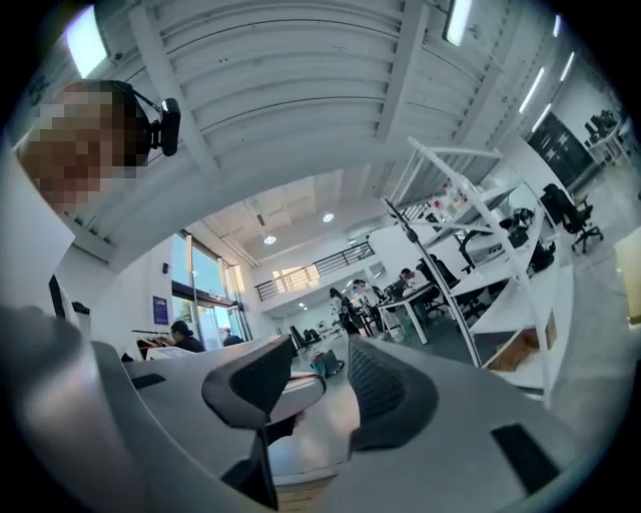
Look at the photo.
Operator: Which object has the greater depth, the spot at pixel (284, 121) or the spot at pixel (401, 128)?
Robot: The spot at pixel (401, 128).
Operator: Measure how far the spot at pixel (424, 168) and the spot at pixel (401, 128) are from each other. (Unit: meters)
Robot: 1.22 meters.
Operator: Find which of the spot at pixel (182, 233) and the spot at pixel (350, 161) lies farther from the camera.
Robot: The spot at pixel (182, 233).
Operator: What depth would a depth sensor at the camera report for the spot at pixel (279, 167) (meters)?
Robot: 1.36 meters.
